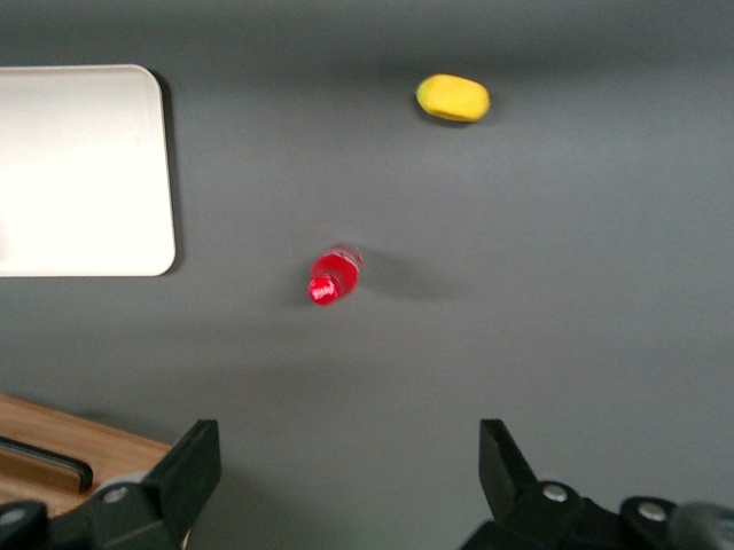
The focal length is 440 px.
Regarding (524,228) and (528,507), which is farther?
(524,228)

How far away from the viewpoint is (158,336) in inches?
24.16

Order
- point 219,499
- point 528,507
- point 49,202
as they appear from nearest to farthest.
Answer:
1. point 528,507
2. point 49,202
3. point 219,499

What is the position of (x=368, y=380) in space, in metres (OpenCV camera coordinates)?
(-0.005, 0.147, 0.615)

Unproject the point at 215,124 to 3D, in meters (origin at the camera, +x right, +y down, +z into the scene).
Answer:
(-0.201, -0.194, 0.562)

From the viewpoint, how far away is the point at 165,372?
0.62m

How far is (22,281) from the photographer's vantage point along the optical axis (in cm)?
60.6

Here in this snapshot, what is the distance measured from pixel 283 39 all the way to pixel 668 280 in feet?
1.91

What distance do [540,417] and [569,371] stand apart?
77 millimetres

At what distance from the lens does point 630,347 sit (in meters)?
0.60

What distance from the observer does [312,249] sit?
586mm

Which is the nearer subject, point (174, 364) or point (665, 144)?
point (665, 144)

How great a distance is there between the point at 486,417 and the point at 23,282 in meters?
0.67

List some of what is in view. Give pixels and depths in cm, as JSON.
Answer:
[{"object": "coke bottle", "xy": [335, 275], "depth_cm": 42.2}, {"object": "cream tray", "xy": [82, 173], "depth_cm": 57.8}]

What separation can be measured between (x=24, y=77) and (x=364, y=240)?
48.0 cm

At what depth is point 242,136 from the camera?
22.20 inches

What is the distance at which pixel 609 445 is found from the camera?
2.039 feet

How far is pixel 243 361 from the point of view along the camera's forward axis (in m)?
0.62
